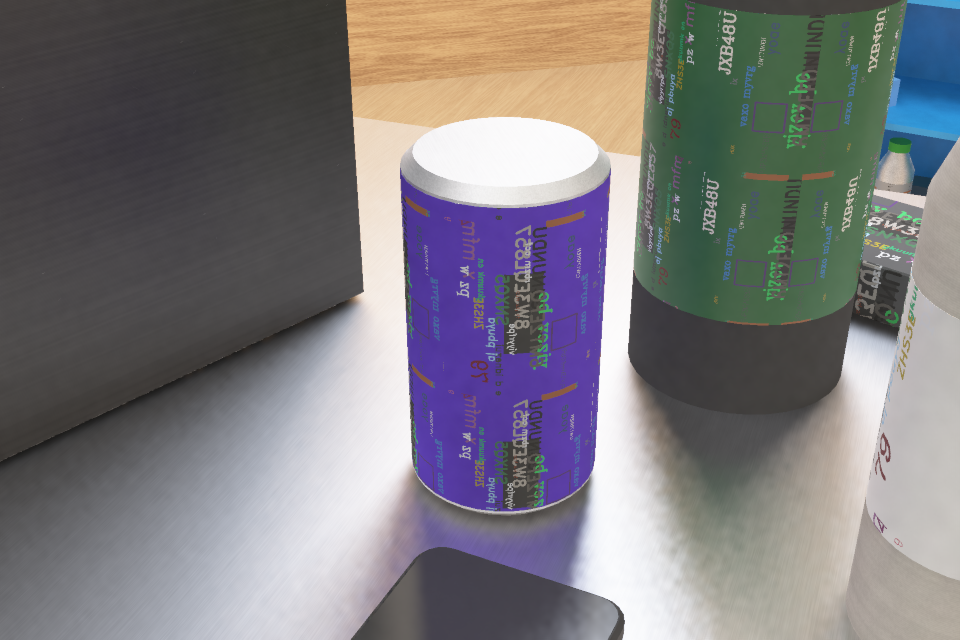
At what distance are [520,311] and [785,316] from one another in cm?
12.5

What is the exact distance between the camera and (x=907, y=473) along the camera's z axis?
0.32 metres

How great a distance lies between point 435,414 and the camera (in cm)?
38.7

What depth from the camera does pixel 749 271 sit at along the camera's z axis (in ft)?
1.39

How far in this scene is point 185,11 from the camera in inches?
16.41

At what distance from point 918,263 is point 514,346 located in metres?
0.12

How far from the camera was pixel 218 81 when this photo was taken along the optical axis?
0.44 metres

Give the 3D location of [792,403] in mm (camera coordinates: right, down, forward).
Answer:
(121, 32, 454)

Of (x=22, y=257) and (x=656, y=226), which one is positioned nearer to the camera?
(x=22, y=257)

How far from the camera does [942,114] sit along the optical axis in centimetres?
164.8

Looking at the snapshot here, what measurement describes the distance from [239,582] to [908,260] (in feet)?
1.03

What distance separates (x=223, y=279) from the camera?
0.47 metres

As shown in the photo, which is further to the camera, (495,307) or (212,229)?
(212,229)

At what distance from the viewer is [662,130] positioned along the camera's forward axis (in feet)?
1.39

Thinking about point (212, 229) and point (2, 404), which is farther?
point (212, 229)

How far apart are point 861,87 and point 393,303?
0.23 meters

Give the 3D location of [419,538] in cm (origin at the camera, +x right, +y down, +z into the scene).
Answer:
(-2.0, 7.3, 39.1)
